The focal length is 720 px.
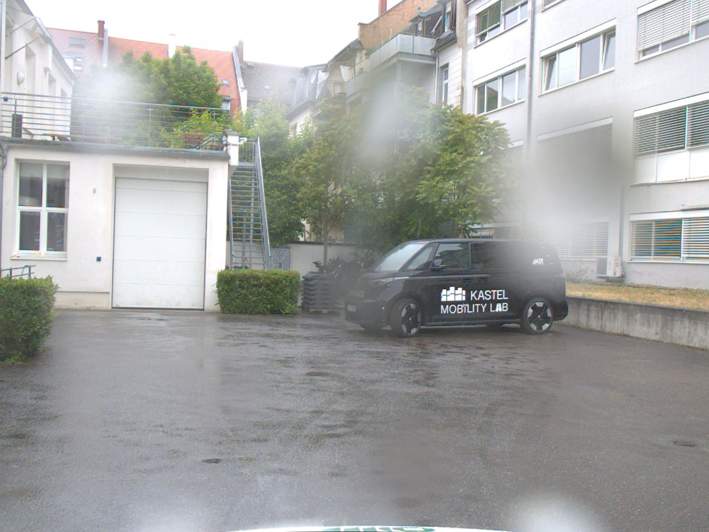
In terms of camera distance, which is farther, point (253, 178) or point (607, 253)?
point (253, 178)

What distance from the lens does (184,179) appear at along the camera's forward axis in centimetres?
1949

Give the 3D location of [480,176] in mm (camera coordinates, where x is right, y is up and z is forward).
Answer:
(4360, 2953, 24850)

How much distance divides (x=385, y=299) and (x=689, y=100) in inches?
489

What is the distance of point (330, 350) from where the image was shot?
10.7m

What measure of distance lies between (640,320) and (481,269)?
3352 millimetres

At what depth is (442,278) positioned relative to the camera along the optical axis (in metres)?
13.9

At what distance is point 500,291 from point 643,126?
11440 mm

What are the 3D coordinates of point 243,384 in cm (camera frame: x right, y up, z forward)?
(-119, -121, 765)

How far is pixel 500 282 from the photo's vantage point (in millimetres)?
14605

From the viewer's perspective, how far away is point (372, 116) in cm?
2722

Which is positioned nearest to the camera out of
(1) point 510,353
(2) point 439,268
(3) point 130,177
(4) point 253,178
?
(1) point 510,353

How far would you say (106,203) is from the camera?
18352mm

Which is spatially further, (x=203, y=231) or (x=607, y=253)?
(x=607, y=253)

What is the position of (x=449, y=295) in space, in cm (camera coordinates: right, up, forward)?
(187, -57, 1417)

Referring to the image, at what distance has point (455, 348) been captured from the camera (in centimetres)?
1185

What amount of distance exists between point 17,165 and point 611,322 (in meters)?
14.7

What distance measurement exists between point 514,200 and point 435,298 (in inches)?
459

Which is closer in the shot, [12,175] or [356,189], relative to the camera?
[12,175]

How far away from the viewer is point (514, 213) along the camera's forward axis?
2907cm

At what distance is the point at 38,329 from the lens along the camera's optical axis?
30.1 feet

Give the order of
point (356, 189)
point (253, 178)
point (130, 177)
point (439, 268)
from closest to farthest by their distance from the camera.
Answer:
1. point (439, 268)
2. point (130, 177)
3. point (356, 189)
4. point (253, 178)

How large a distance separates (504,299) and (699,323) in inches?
139
